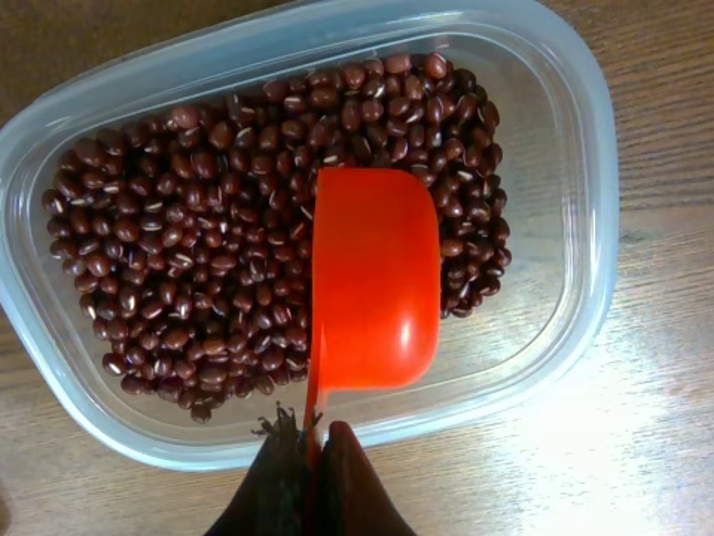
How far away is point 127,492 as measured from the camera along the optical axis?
0.248m

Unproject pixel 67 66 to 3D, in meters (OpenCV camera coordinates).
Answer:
(-0.105, -0.073, 0.166)

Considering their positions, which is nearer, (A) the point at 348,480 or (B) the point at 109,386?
(A) the point at 348,480

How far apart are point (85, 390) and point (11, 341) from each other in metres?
0.107

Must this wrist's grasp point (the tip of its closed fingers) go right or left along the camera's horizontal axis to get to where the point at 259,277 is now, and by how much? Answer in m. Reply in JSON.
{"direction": "left", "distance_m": 0.022}

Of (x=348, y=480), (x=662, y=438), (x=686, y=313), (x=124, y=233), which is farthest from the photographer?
(x=662, y=438)

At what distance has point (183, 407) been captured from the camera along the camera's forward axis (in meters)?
0.151

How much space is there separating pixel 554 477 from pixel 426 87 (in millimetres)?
219

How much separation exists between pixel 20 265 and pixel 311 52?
0.092m

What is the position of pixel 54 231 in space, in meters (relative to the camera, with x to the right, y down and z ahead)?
(-0.083, -0.010, 0.126)

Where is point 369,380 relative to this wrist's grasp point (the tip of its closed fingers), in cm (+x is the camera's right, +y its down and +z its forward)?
(1.0, -0.9, 1.7)

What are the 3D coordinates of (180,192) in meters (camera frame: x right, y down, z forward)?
(-0.051, -0.022, 0.136)

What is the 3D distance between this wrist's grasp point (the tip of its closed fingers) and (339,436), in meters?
0.014

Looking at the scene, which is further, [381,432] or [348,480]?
[381,432]

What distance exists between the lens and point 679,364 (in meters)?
0.238

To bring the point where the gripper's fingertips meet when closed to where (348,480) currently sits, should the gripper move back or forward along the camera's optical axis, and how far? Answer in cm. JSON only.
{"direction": "back", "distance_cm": 2.7}

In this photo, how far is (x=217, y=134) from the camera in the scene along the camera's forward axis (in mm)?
132

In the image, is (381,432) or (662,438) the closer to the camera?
(381,432)

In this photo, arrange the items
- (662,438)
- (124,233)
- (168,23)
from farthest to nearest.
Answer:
(662,438) > (168,23) > (124,233)

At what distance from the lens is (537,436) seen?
251 mm

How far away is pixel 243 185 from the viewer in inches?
5.51

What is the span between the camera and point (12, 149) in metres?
0.107

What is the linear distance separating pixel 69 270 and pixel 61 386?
0.108 feet

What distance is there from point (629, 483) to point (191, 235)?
0.263m

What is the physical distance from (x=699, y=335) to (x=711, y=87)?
0.111m

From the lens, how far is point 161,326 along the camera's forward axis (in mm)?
146

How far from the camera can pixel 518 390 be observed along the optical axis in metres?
0.143
